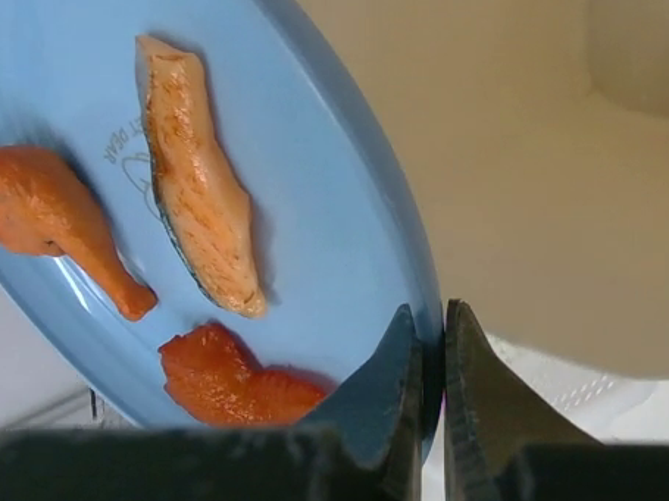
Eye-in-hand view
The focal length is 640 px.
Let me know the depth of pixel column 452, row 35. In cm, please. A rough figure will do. 34 cm.
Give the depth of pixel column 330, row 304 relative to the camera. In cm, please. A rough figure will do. 17 cm.
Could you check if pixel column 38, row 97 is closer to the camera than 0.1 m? No.
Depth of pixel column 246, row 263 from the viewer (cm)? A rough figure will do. 18 cm.
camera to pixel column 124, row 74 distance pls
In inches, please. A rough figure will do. 7 in.
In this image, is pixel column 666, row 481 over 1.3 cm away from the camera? Yes.
